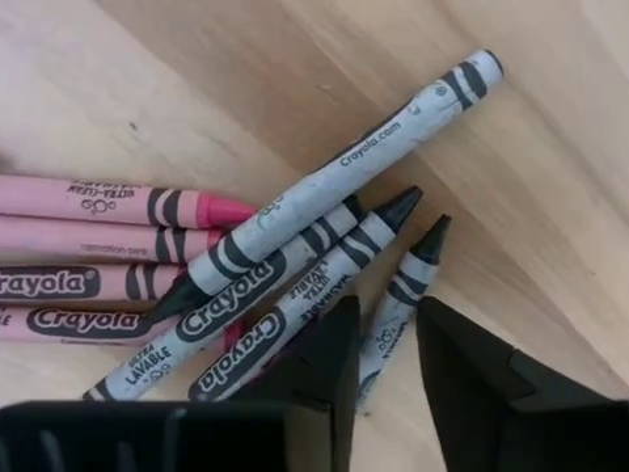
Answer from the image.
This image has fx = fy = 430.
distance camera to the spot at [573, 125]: 8.9 cm
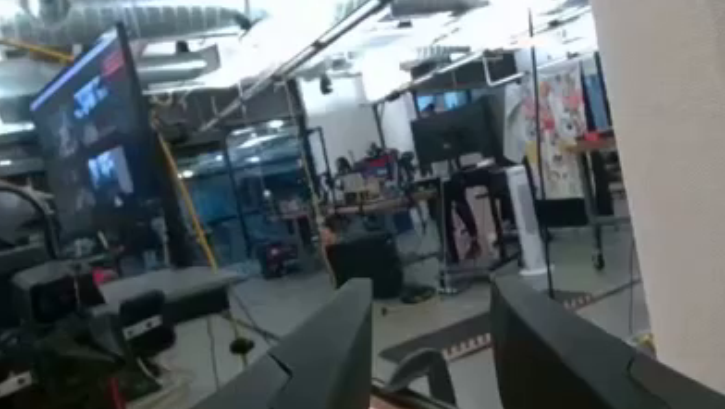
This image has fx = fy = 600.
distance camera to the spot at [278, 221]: 528.9 cm
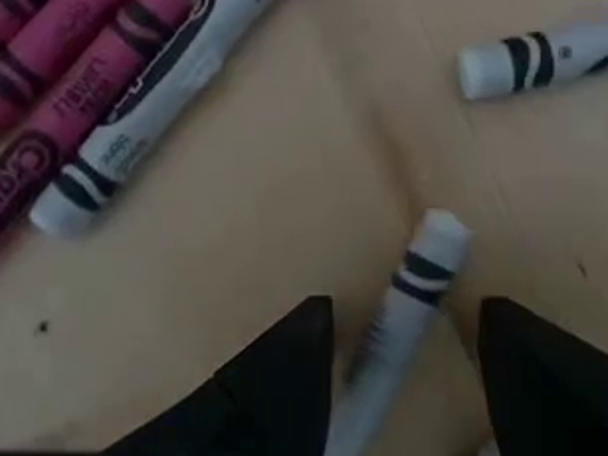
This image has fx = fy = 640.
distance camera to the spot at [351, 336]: 11.0 cm
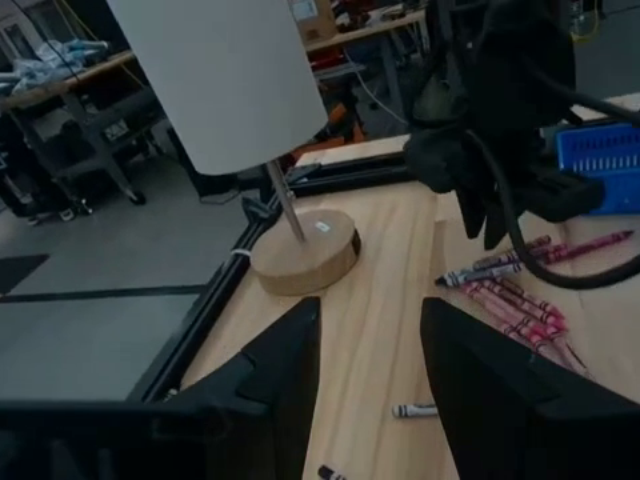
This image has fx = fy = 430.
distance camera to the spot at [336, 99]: 233.6 cm
